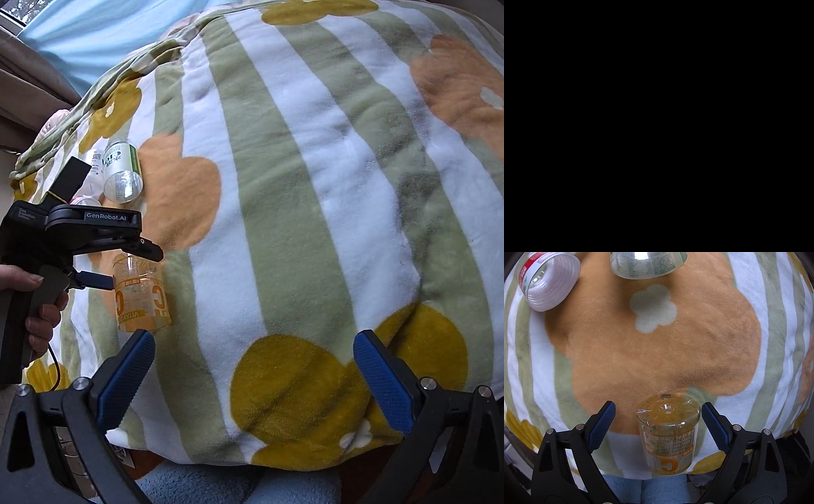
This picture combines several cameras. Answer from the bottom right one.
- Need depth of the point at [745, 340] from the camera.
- roughly 0.103 m
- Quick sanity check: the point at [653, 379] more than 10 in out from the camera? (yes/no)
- no
